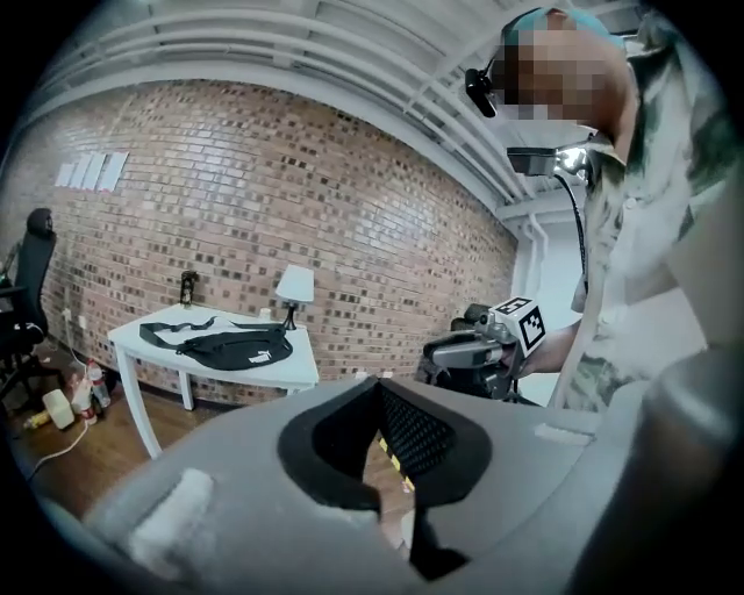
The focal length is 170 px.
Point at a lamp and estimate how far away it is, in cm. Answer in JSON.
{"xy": [295, 288], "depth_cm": 86.9}
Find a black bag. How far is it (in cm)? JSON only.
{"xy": [264, 345], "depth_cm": 58.4}
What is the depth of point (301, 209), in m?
0.992
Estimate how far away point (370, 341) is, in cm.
132.7
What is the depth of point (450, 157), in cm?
145.2
